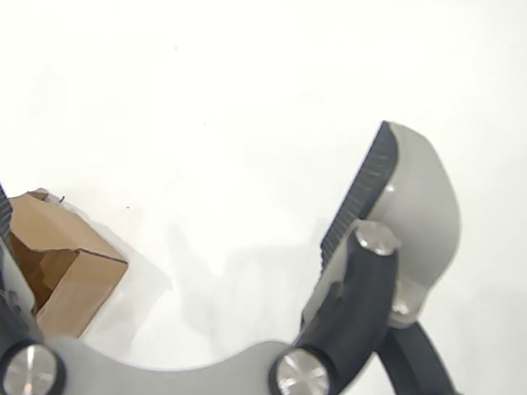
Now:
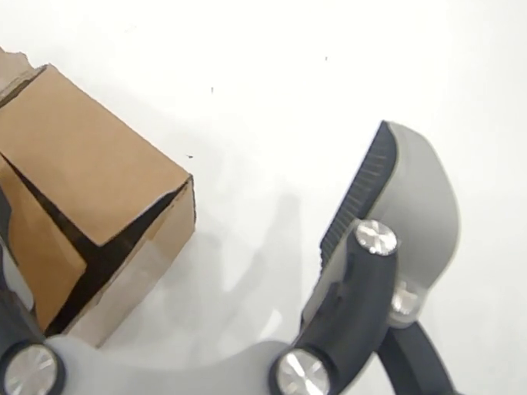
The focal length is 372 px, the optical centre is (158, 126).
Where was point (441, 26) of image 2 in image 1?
[274, 81]
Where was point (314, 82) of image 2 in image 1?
[190, 143]
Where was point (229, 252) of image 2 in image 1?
[145, 263]
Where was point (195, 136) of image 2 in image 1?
[123, 196]
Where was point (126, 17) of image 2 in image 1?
[79, 124]
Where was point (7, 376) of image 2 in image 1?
on the gripper
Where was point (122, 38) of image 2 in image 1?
[78, 139]
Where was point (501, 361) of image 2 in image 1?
[302, 304]
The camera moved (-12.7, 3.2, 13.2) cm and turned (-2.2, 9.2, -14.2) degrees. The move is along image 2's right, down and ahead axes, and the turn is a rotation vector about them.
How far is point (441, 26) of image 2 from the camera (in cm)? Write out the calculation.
Match in image 1: (274, 81)
Lens distortion: small
Without the rotation = (274, 81) rotated by (2.2, -9.2, 14.2) degrees = (221, 90)
Disparity in x = 221 - 441 = -220 px
Pixels from centre = 221 - 158 = 63 px
Depth = (focal length * move right - pixels from centre * move ahead) / disparity = (372 * (-12.7) - 63 * 13.2) / (-220) = (-4724.4 - 831.6) / (-220) = -5556 / (-220) = 25.3 cm
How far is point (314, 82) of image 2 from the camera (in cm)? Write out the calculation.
Match in image 1: (190, 143)
Lens distortion: small
Without the rotation = (190, 143) rotated by (2.2, -9.2, 14.2) degrees = (127, 129)
Disparity in x = 127 - 314 = -187 px
Pixels from centre = 127 - 158 = -31 px
Depth = (focal length * move right - pixels from centre * move ahead) / disparity = (372 * (-12.7) - (-31) * 13.2) / (-187) = (-4724.4 - (-409.2)) / (-187) = -4315.2 / (-187) = 23.1 cm
